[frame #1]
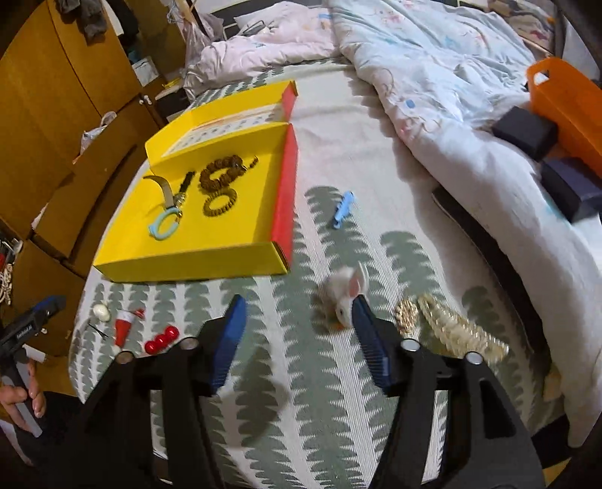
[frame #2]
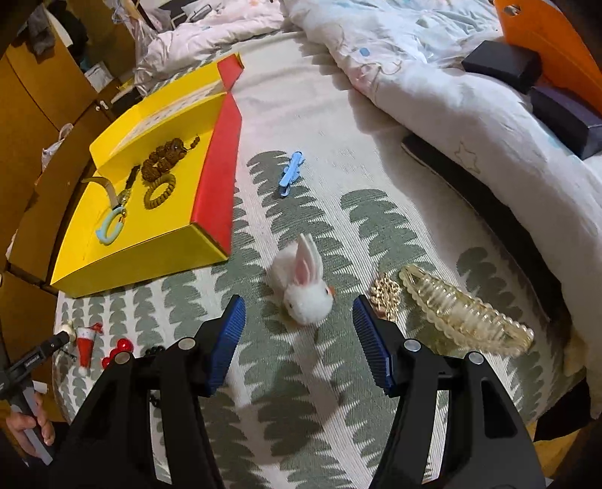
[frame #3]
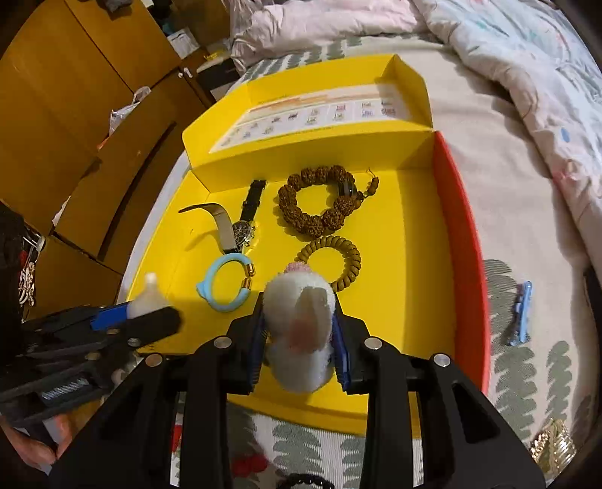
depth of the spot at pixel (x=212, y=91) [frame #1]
about 31.0 in
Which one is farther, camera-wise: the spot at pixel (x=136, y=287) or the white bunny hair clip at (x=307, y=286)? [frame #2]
the spot at pixel (x=136, y=287)
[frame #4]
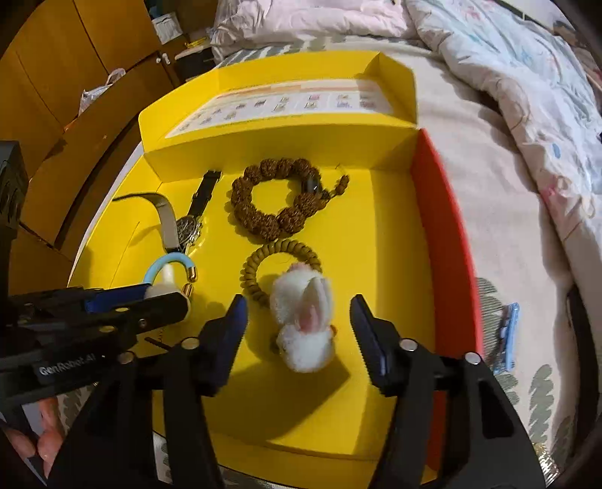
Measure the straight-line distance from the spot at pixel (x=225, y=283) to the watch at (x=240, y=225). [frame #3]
about 2.7 in
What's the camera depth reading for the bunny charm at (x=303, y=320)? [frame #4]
about 4.0 in
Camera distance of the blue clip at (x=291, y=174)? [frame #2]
about 8.5 in
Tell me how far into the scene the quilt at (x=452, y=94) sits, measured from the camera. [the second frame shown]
about 5.8 in
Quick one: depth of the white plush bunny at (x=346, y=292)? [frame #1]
about 7.4 in
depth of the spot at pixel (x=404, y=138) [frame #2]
about 9.3 in
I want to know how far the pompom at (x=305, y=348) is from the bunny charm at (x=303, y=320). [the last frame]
about 0.6 in
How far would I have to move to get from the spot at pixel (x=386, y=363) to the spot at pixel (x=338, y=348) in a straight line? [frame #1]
about 5.8 in
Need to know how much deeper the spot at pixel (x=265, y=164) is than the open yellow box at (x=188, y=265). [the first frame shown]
about 5.4 in
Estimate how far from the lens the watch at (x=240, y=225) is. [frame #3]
about 10.2 in
